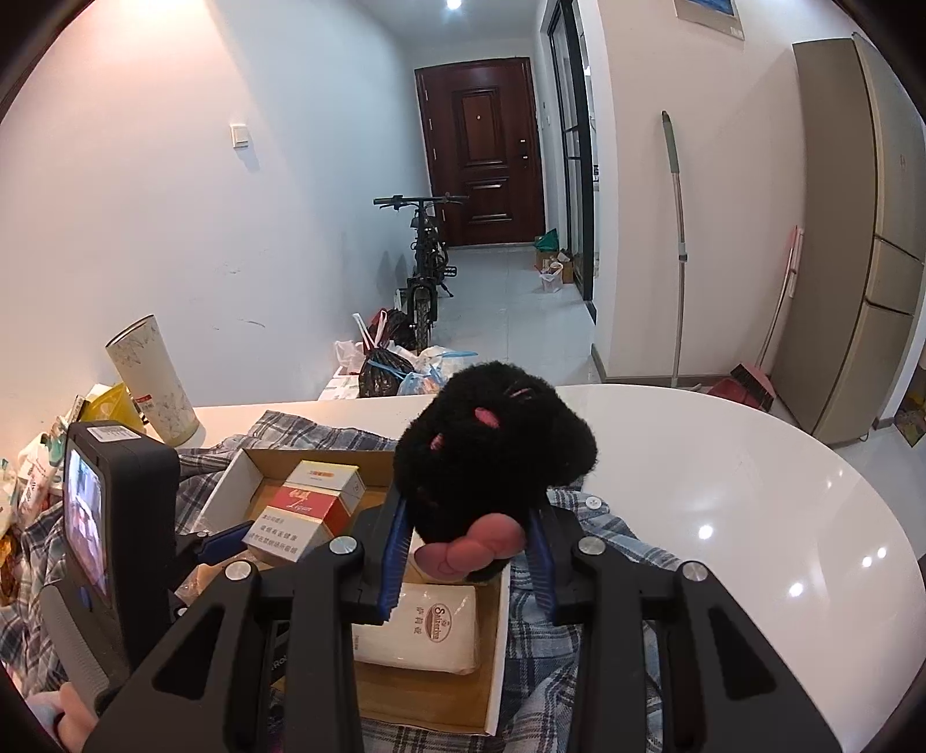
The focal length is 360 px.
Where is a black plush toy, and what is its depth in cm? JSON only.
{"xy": [492, 446], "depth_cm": 9.4}
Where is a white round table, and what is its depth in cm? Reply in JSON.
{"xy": [724, 481], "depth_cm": 24.3}
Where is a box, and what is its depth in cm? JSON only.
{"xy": [232, 493], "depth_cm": 25.4}
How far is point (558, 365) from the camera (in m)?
1.75
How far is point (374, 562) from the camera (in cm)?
7.2
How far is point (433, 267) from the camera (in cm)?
221.0
